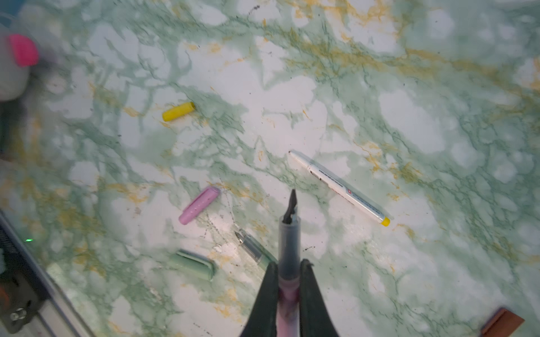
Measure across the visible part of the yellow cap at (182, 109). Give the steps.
Actual span ≈ 4.4 cm
Opposite edges: (162, 117), (194, 105)
Span in the image = √((194 - 162)² + (117 - 105)²) = 34 px
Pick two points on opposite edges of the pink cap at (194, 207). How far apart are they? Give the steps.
Actual span ≈ 6.0 cm
Opposite edges: (180, 222), (215, 187)
Span in the image = √((215 - 180)² + (222 - 187)²) = 49 px
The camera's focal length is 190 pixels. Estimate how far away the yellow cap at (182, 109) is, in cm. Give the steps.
Distance = focal length × actual span / span in the image = 190 × 4.4 / 34 = 24.6 cm
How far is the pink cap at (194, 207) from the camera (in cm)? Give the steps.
Distance = focal length × actual span / span in the image = 190 × 6.0 / 49 = 23.3 cm
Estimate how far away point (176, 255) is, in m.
0.228
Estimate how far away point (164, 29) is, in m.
0.251
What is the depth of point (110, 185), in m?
0.250
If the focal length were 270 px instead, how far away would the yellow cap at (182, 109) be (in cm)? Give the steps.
Distance = focal length × actual span / span in the image = 270 × 4.4 / 34 = 34.9 cm
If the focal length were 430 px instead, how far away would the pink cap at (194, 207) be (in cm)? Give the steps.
Distance = focal length × actual span / span in the image = 430 × 6.0 / 49 = 52.7 cm
